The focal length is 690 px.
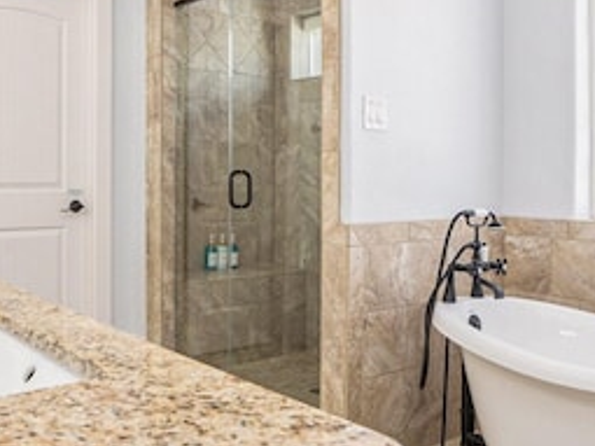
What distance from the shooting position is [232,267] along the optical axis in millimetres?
3500

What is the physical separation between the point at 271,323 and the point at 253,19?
4.74ft

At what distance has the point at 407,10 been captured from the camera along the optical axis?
2676 mm

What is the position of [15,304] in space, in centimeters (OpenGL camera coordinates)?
(-42, -12, -101)

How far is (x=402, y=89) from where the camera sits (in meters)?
2.68

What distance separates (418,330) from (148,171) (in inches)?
62.6

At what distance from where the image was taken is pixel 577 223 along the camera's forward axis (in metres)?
2.90

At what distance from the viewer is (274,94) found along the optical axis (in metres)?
3.22

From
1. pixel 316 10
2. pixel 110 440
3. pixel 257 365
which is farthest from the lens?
pixel 257 365

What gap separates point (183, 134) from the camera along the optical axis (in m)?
3.52

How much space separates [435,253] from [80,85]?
197cm

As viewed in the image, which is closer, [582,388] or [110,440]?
[110,440]

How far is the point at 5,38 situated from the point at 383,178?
1981 millimetres

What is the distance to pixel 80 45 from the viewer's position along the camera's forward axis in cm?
347

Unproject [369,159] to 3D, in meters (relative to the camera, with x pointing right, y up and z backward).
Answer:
(0.26, 0.24, -2.58)

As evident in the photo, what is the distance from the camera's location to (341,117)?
2517 mm

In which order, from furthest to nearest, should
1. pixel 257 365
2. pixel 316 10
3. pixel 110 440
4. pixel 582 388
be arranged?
pixel 257 365 > pixel 316 10 > pixel 582 388 > pixel 110 440

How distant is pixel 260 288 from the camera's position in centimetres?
341

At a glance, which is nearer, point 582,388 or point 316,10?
point 582,388

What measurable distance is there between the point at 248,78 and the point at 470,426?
5.92 feet

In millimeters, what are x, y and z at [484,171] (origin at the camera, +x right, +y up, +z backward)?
(786, 228, -3035)

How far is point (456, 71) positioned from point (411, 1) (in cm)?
37
